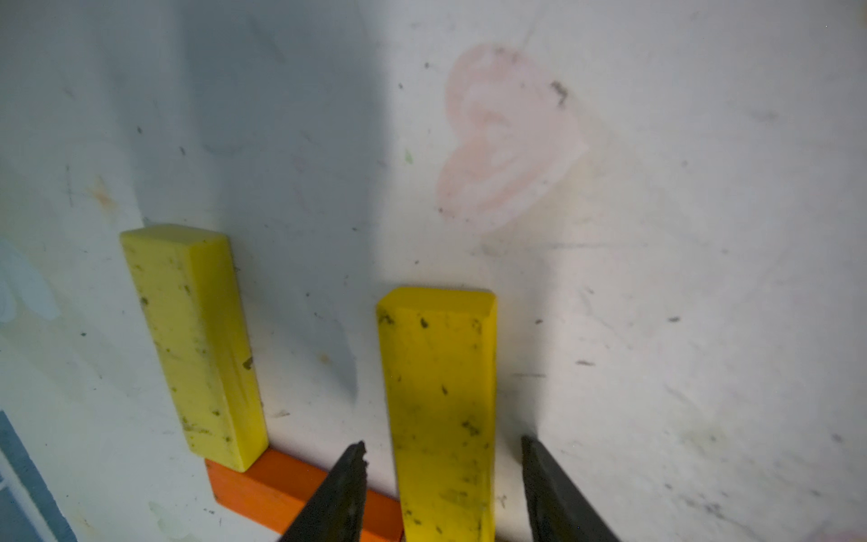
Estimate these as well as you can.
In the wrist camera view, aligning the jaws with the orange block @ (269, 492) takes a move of 6.7 cm left and 3.5 cm down.
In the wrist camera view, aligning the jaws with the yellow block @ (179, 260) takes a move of 7.8 cm left and 5.2 cm up.
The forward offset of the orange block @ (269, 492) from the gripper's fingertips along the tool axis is 0.9 cm.
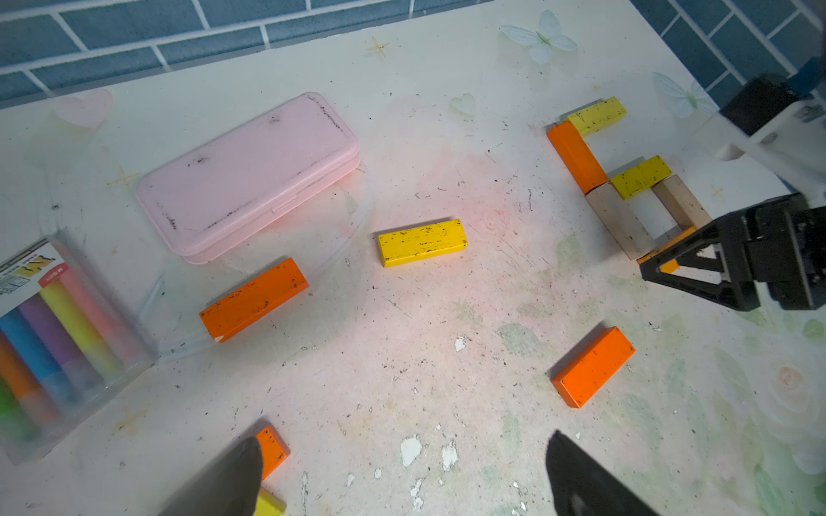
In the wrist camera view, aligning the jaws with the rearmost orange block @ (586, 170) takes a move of 21.7 cm right and 3.5 cm up.
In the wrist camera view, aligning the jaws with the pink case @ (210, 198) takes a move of 17.4 cm left and 2.8 cm up.
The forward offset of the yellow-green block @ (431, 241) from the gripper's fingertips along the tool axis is 21.4 cm.
